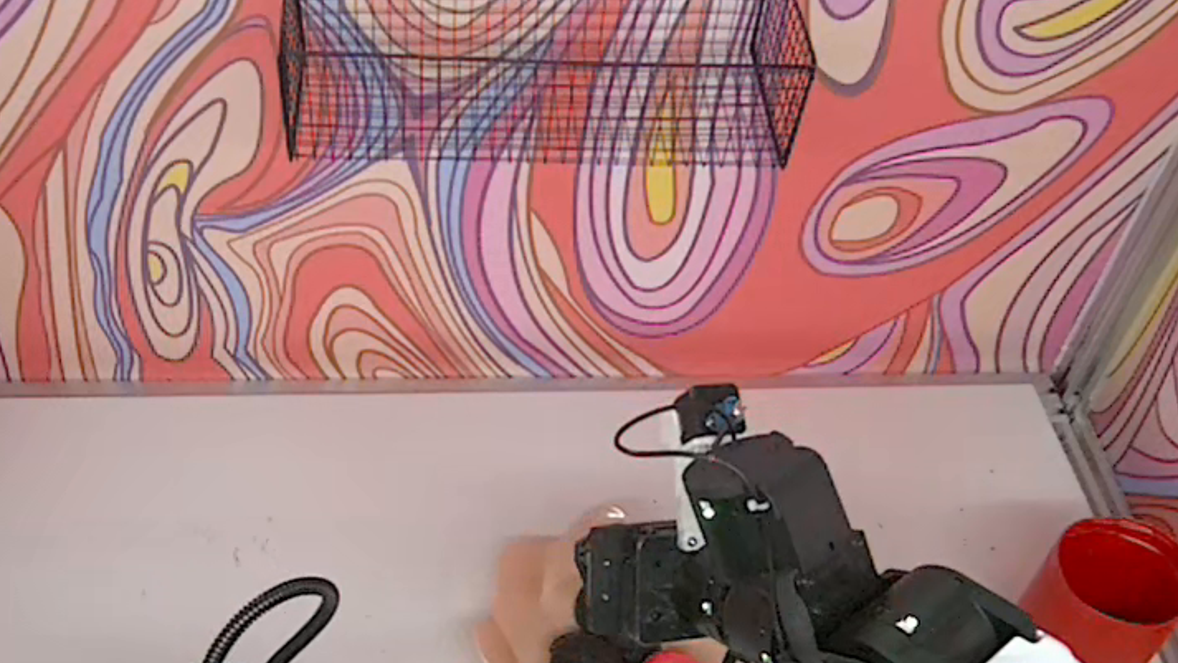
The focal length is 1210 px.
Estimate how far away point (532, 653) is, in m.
1.002
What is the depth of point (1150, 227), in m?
1.130
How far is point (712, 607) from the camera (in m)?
0.660
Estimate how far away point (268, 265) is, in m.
1.171
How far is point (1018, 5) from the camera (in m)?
0.992
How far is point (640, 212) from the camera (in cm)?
113.4
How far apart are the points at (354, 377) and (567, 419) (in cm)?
23.0
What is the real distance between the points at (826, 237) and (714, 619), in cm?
63.4
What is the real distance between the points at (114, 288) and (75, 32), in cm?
26.6
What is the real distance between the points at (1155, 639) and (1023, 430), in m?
0.351
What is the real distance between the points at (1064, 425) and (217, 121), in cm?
89.5
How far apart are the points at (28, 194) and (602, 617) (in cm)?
70.1
